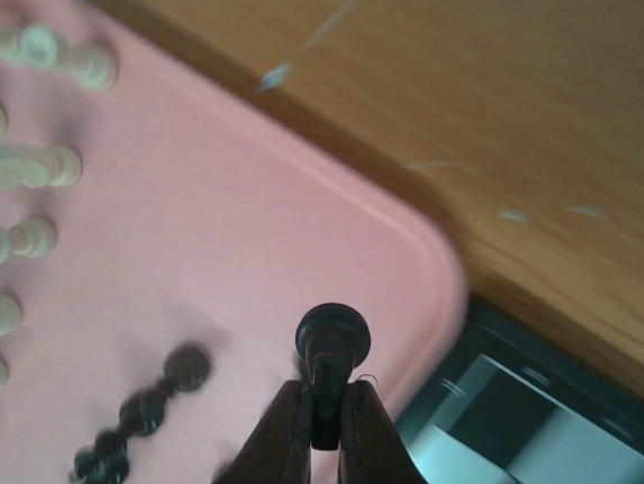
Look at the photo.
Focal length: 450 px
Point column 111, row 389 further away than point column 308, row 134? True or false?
true
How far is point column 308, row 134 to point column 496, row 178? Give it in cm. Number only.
7.0
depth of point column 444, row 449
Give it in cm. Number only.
16.1
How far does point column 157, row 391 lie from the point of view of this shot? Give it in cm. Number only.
19.1
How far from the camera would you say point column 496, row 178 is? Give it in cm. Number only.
15.8
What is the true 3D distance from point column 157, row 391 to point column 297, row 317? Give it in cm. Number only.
7.2
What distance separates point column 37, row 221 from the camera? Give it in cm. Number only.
18.8
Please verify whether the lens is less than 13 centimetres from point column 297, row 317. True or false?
false
